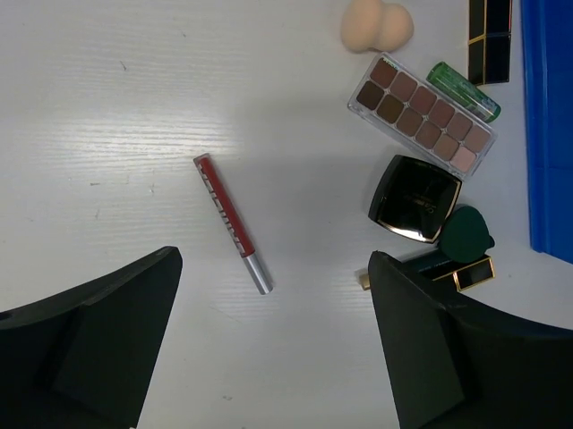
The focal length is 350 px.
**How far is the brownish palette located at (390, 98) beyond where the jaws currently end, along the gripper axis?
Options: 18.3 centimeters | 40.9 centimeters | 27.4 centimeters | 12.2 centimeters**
18.3 centimeters

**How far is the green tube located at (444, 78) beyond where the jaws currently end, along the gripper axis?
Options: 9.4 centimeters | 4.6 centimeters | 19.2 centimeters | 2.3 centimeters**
19.2 centimeters

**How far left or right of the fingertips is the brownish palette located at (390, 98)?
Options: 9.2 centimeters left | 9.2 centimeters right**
9.2 centimeters right

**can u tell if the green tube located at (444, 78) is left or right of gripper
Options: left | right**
right

